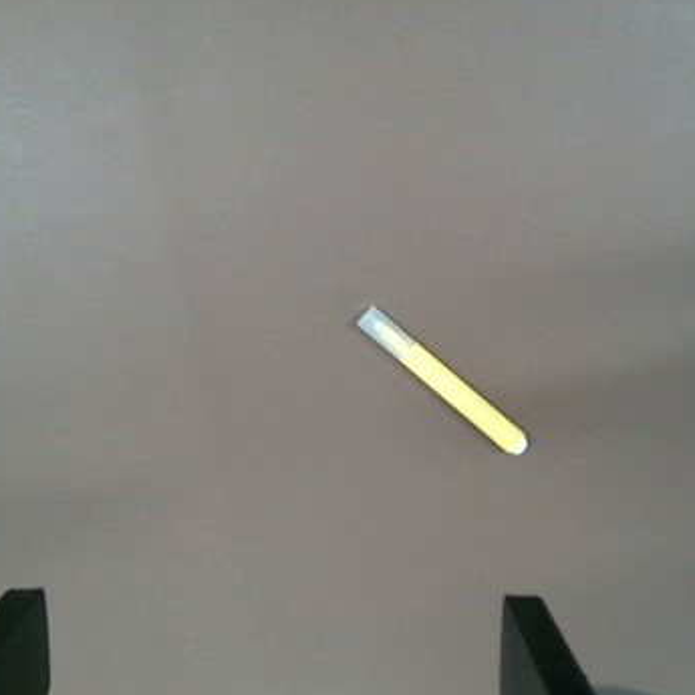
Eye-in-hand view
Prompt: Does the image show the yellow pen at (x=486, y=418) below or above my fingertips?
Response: In the image, the yellow pen at (x=486, y=418) is above the fingertips.

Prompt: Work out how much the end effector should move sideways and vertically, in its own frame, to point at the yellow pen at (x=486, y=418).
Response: Go 11.1 centimetres right and 3.4 centimetres down.

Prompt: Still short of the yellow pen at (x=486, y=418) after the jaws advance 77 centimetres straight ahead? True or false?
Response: False.

